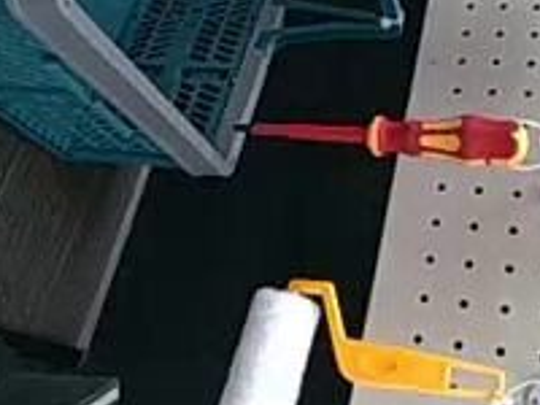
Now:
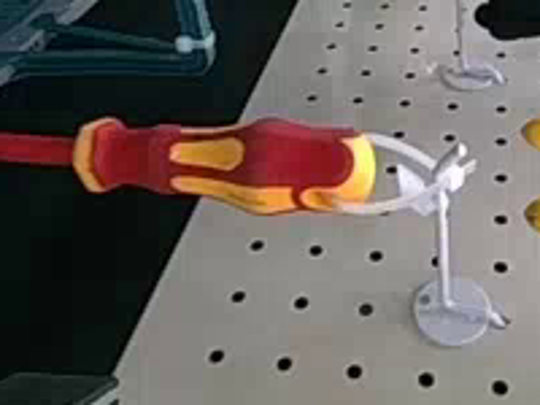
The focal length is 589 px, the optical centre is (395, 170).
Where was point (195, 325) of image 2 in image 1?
[422, 204]
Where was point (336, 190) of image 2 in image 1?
[509, 161]
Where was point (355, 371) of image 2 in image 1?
[513, 230]
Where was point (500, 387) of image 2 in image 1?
out of view
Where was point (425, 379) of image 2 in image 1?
out of view
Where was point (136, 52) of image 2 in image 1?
[351, 25]
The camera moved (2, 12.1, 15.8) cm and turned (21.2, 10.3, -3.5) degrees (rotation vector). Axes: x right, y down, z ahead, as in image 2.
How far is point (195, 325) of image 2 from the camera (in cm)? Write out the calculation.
Match in image 1: (422, 204)
Lens distortion: small
Corrected for the turn = (422, 204) rotated by (-21.2, -10.3, 3.5) degrees = (302, 439)
Disparity in y = 439 - 325 = 114 px
Pixels from centre = 439 - 170 = 269 px
Depth = (focal length * move down - pixels from centre * move ahead) / disparity = (589 * 12.1 - 269 * 15.8) / 114 = (7126.9 - 4250.2) / 114 = 2876.7 / 114 = 25.2 cm
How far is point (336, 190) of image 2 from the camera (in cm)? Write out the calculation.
Match in image 1: (509, 161)
Lens distortion: small
Corrected for the turn = (509, 161) rotated by (-21.2, -10.3, 3.5) degrees = (398, 391)
Disparity in y = 391 - 190 = 201 px
Pixels from centre = 391 - 170 = 221 px
Depth = (focal length * move down - pixels from centre * move ahead) / disparity = (589 * 12.1 - 221 * 15.8) / 201 = (7126.9 - 3491.8) / 201 = 3635.1 / 201 = 18.1 cm
